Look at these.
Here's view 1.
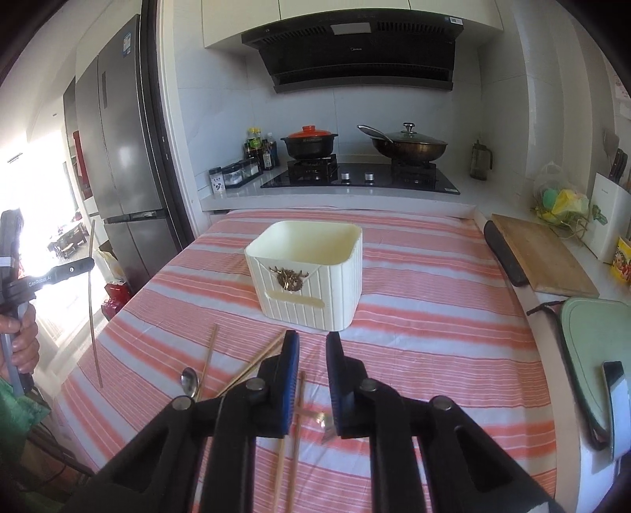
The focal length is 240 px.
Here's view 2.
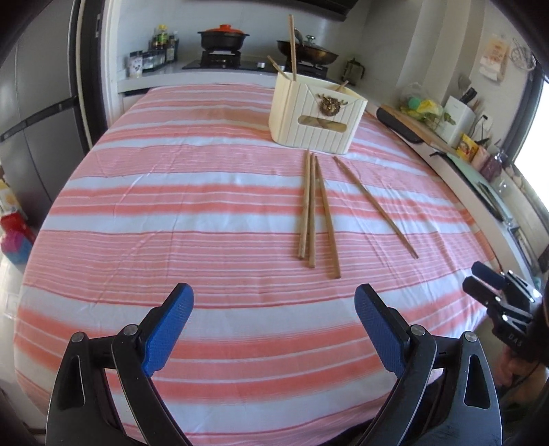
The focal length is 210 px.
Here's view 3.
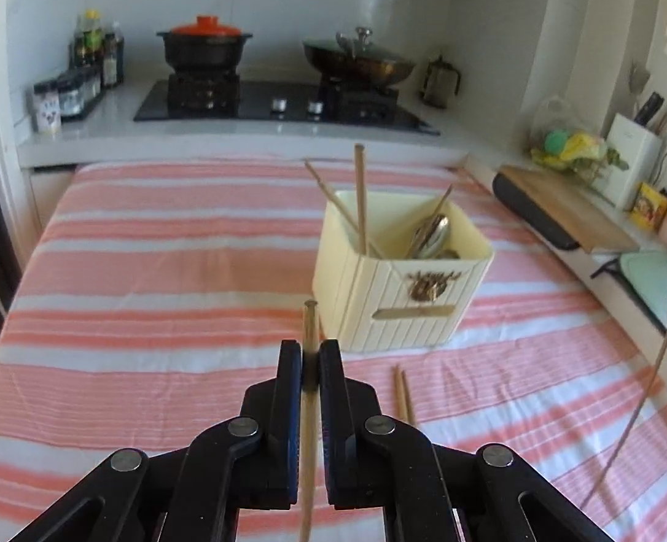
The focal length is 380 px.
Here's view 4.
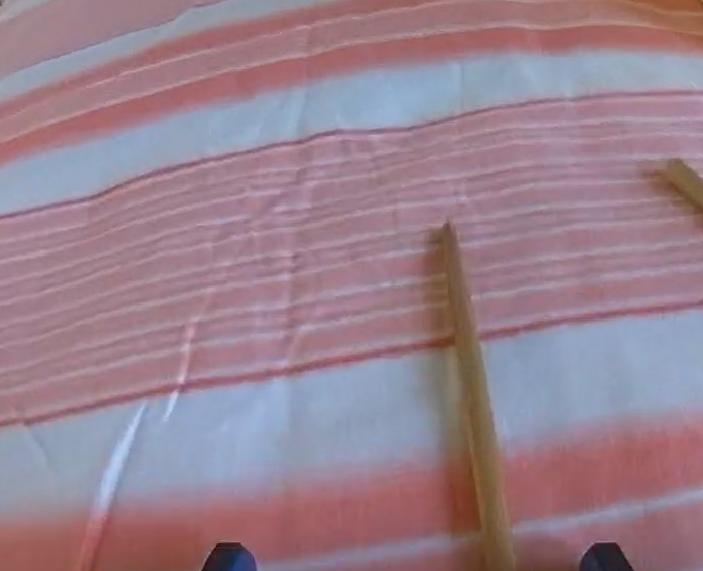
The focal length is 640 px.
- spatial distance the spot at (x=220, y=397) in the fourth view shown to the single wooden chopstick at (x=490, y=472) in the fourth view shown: 6 centimetres.
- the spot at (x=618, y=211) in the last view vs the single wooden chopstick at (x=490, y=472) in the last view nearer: The single wooden chopstick at (x=490, y=472) in the last view.
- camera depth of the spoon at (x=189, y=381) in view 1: 29 centimetres.
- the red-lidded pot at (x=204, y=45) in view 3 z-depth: 74 centimetres.
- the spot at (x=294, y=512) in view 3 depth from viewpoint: 26 centimetres.
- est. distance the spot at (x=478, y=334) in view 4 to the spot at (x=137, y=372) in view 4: 8 centimetres.
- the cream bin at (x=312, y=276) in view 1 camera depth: 32 centimetres.
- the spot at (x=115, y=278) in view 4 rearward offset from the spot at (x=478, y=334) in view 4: 3 centimetres.
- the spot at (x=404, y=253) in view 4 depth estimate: 16 centimetres.
